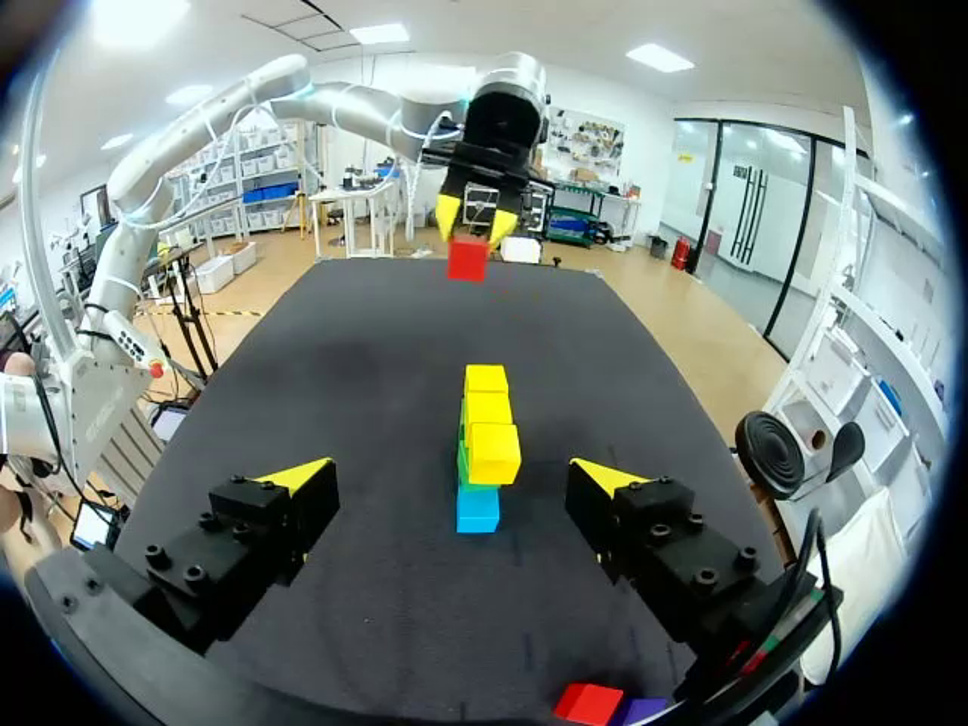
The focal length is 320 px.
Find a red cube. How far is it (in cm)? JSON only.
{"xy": [469, 250], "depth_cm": 23.8}
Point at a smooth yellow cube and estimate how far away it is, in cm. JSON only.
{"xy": [495, 449], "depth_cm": 19.2}
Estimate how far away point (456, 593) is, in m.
0.182
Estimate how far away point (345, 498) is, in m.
0.241
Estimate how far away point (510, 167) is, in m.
0.270
